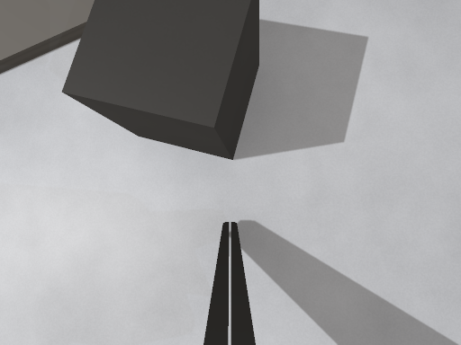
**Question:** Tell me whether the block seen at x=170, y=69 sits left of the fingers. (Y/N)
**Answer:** Y

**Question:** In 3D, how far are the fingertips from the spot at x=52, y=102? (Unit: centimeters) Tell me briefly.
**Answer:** I'd put it at 12.2cm.

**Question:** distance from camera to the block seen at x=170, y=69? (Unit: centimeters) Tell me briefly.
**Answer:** Somewhere near 7.8cm.

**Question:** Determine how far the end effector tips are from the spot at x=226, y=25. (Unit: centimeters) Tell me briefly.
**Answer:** Something like 8.2cm.

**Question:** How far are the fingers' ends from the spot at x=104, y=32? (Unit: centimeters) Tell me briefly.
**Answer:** The spot at x=104, y=32 is 9.0cm away.

